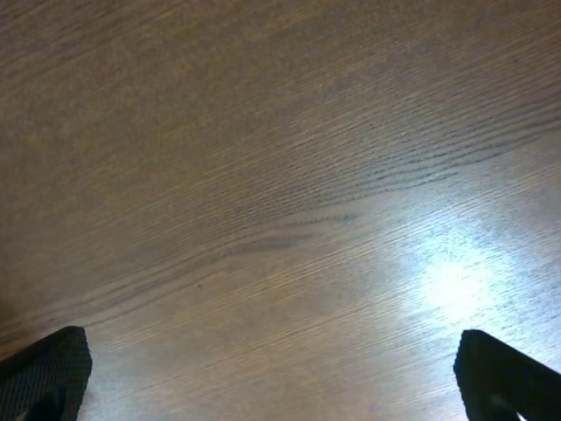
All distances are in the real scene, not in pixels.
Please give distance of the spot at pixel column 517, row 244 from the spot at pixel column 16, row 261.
37.1 centimetres
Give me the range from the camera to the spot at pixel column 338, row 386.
32.4 centimetres
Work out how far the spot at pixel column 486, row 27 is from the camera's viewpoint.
23.8 centimetres
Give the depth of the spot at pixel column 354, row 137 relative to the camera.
25.5 centimetres
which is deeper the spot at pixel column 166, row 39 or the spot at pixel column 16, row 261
The spot at pixel column 16, row 261
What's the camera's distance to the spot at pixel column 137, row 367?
30.5 centimetres
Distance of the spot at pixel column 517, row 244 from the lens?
28.9 centimetres
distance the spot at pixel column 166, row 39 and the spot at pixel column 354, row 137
13.4 centimetres
